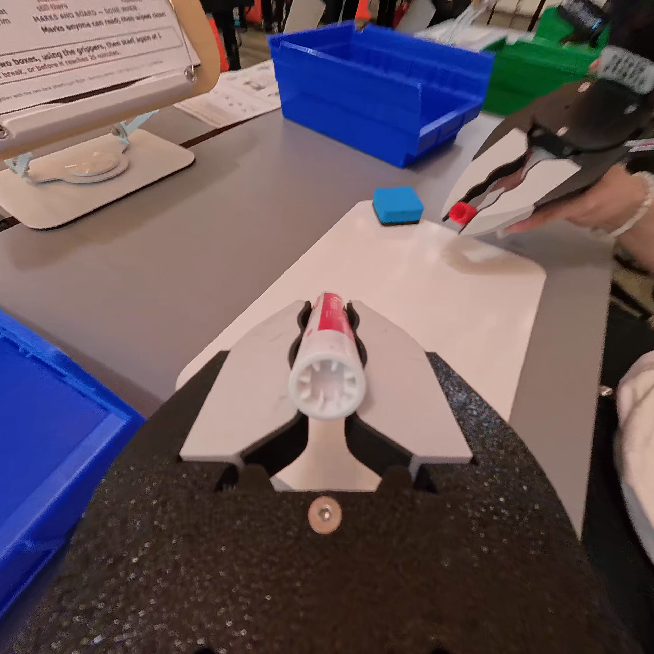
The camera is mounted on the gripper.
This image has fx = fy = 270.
Give me the depth of the blue plastic bin @ (375, 88). No need to be exact. approx. 360 millimetres
So how far is the red label @ (332, 316) from the blue plastic bin @ (375, 88)? No need to be exact. approx. 413 millimetres
Which has the larger distance to the camera, the red label @ (332, 316) or the surface at (71, 414)? the surface at (71, 414)
Checking: how far is the surface at (18, 511) from my camera right now? No need to be exact. approx. 125 millimetres
What's the camera depth reading for the surface at (125, 68)? No need to be exact. approx. 275 millimetres
How far off is the surface at (332, 436) from the surface at (125, 68)? No need to be exact. approx. 403 millimetres
